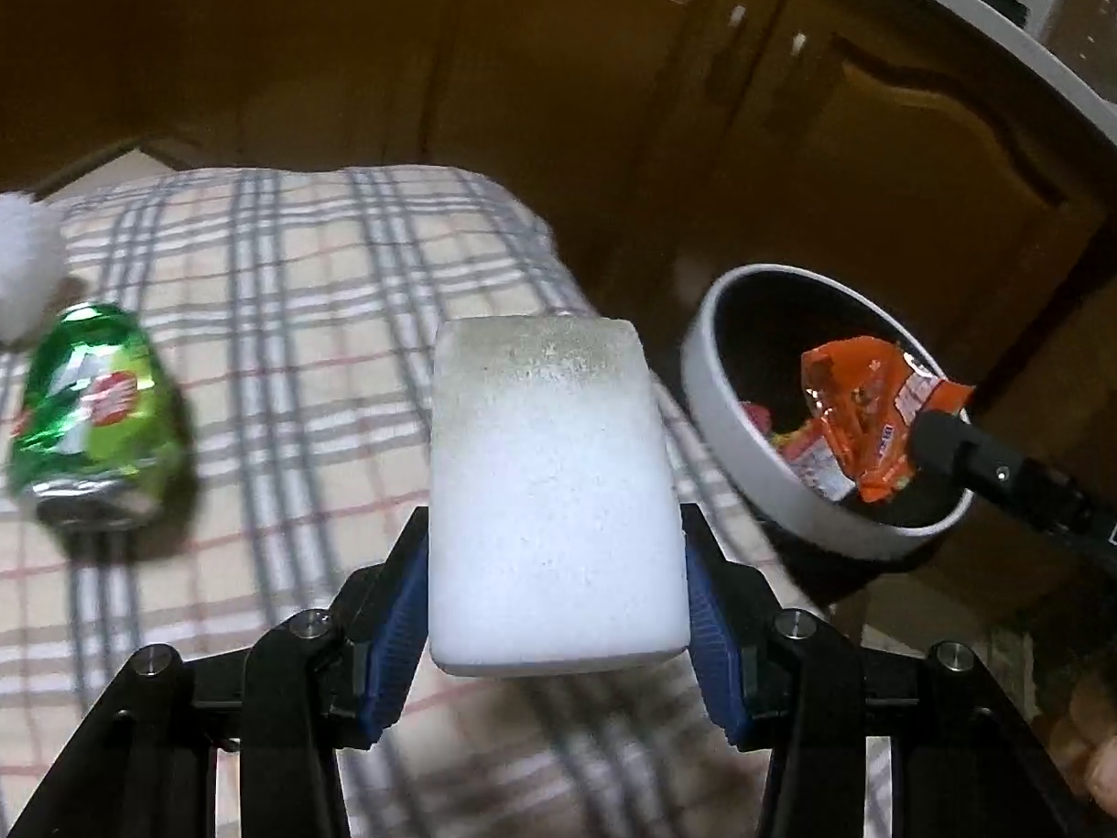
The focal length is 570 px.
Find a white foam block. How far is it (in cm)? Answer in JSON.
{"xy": [556, 516], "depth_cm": 9.8}
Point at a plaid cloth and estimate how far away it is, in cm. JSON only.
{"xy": [296, 300], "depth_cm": 25.5}
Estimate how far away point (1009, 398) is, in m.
0.622
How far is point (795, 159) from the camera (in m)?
0.561
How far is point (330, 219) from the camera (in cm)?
29.8
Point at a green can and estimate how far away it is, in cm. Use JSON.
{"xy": [98, 450], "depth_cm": 14.7}
